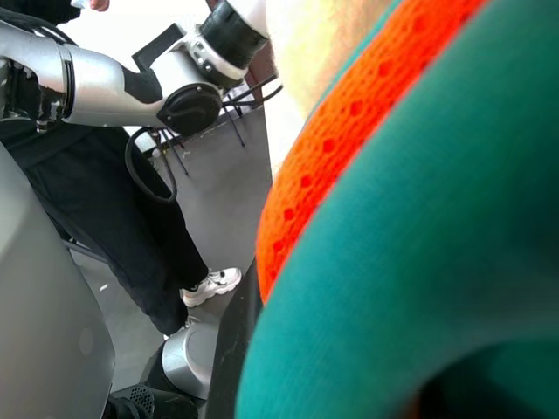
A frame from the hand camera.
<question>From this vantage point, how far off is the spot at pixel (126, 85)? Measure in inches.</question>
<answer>12.4 in</answer>
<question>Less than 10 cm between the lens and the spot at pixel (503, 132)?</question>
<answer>yes</answer>
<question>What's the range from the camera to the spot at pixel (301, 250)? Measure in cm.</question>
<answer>6.0 cm</answer>
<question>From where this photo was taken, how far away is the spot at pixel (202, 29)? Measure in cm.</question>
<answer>31.9 cm</answer>
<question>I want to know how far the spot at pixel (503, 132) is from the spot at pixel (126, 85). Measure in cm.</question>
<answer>33.2 cm</answer>
